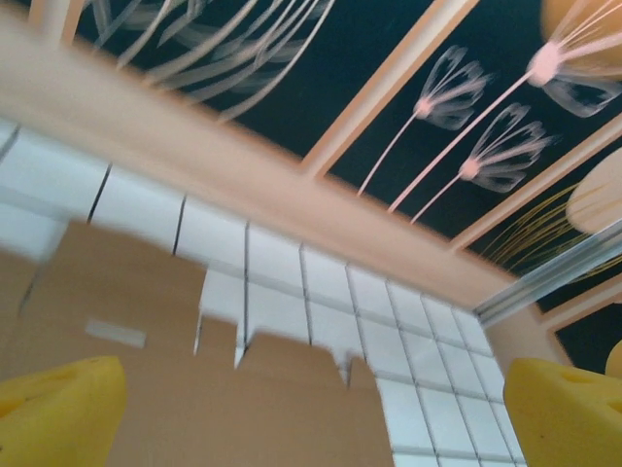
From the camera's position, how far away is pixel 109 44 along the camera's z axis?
423 mm

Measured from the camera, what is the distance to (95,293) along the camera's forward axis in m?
0.381

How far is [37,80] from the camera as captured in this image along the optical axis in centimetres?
44.1

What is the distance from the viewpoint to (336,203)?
2.069ft

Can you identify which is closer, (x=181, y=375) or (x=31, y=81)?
(x=181, y=375)

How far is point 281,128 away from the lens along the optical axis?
0.522 metres

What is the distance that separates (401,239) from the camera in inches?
28.12

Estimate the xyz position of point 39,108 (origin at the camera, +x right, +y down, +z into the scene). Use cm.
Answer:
(-33.0, -15.5, 46.5)

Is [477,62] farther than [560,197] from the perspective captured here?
No

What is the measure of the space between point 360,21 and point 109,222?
367 millimetres

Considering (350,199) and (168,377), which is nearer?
(168,377)

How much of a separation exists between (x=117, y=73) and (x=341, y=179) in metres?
0.330

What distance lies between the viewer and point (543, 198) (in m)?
0.678

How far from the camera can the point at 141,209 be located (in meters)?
0.481

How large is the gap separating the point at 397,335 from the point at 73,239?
0.495 metres

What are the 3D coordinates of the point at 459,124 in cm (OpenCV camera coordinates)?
(21.4, -15.9, 54.6)

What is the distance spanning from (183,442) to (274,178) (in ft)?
1.199

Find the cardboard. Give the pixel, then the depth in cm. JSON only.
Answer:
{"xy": [243, 389], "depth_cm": 41.5}
